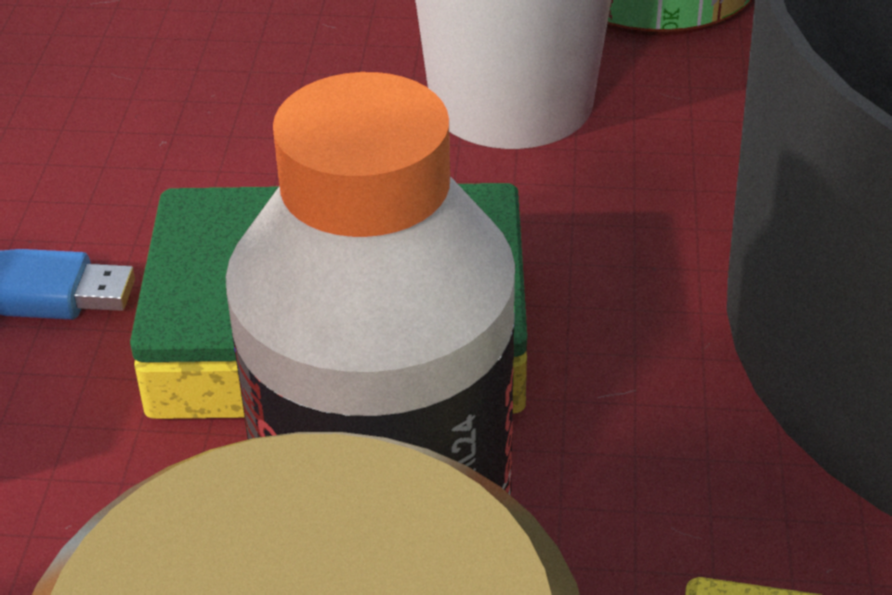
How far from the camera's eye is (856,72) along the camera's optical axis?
42.2 centimetres

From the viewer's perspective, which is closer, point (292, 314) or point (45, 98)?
point (292, 314)

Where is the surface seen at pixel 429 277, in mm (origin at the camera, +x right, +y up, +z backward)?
(-3, 3, -274)

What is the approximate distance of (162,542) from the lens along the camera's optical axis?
18.7cm

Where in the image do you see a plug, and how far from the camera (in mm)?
(59, 284), 391 mm

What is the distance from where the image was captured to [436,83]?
1.460 ft

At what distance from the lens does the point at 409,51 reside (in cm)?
48.4

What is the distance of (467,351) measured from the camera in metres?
0.28

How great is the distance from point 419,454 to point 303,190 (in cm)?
8.1

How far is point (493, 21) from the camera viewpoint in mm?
415

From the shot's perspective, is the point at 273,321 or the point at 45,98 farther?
the point at 45,98

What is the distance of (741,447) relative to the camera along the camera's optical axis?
36.1cm

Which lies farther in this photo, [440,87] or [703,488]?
[440,87]

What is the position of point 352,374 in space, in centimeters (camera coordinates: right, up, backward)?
(-1.6, -1.3, -27.4)

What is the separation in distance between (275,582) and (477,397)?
11.1cm

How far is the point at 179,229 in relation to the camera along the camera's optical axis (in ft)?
1.26

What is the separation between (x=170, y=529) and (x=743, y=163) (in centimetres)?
20.8

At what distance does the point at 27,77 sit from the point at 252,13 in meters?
0.07
